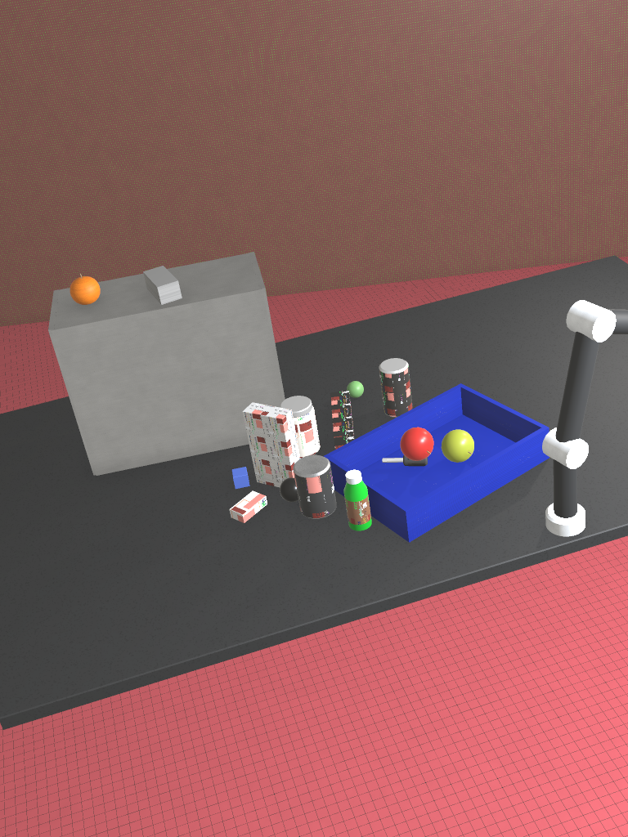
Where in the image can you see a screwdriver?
(405,461)

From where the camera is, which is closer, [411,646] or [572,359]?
[572,359]

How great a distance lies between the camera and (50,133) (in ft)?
14.61

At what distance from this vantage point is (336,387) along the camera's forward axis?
2416 millimetres

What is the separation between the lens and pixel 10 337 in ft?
15.94

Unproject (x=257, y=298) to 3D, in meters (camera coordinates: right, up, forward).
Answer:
(-0.118, 0.249, 2.079)

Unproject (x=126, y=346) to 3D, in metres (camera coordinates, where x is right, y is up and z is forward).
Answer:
(-0.391, 0.151, 2.085)

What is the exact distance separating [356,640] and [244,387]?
1.00 metres

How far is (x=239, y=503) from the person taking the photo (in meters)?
2.04

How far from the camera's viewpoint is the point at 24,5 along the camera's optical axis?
416.6 centimetres

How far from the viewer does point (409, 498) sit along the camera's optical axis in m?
2.01

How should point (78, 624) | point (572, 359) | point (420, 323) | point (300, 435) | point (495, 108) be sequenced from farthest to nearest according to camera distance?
point (495, 108) > point (420, 323) > point (300, 435) > point (78, 624) > point (572, 359)

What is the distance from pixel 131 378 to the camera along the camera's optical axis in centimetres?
212.6

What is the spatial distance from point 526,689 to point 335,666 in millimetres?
519

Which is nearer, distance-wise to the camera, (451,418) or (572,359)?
(572,359)

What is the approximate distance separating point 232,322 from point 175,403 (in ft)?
0.74

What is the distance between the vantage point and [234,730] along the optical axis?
103.46 inches

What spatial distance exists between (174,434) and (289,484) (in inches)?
13.21

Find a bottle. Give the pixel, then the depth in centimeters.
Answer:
(356, 501), 190.7 centimeters
